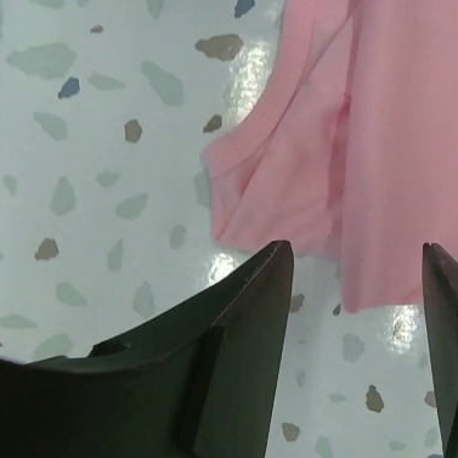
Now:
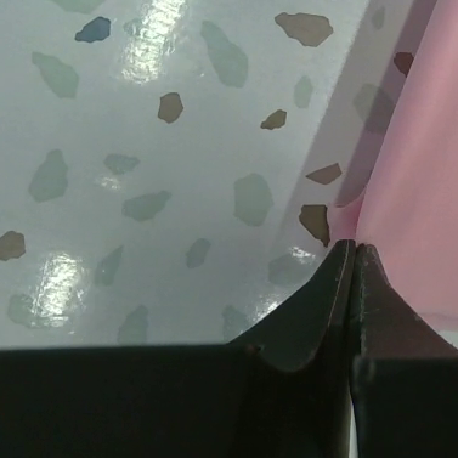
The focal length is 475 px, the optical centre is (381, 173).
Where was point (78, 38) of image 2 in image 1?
[60, 96]
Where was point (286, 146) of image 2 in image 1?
[226, 142]
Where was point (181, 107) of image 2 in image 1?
[140, 129]
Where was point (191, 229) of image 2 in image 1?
[168, 219]
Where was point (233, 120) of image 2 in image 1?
[181, 131]
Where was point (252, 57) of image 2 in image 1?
[184, 80]
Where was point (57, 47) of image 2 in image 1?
[48, 106]
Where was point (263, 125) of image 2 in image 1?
[205, 129]
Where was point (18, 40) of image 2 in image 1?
[24, 107]
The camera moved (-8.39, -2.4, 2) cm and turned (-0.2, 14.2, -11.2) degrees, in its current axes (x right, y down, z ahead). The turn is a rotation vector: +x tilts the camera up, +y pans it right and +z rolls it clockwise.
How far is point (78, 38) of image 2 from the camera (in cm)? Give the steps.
In image 1: (60, 96)
Lens distortion: too large to triangulate
Depth by eye ~ 14.7 cm
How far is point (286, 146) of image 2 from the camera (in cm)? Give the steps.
In image 1: (226, 142)
Lens distortion: small
Corrected for the turn = (226, 142) rotated by (0.2, -14.2, 11.2) degrees = (93, 91)
Shift in x = 93 - 286 = -193 px
Pixels from centre = 93 - 381 = -288 px
Depth = (focal length * move right - pixels from centre * move ahead) / shift = (475 * (-8.39) - (-288) * 2) / (-193) = (-3985.25 - (-576)) / (-193) = -3409.25 / (-193) = 17.7 cm
